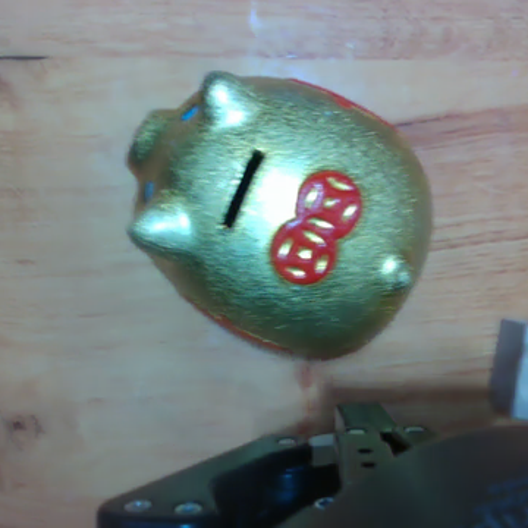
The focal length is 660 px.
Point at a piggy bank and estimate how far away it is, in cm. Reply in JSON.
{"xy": [279, 226], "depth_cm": 28.3}
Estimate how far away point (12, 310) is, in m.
0.42
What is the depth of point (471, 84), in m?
0.40
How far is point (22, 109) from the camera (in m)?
0.42
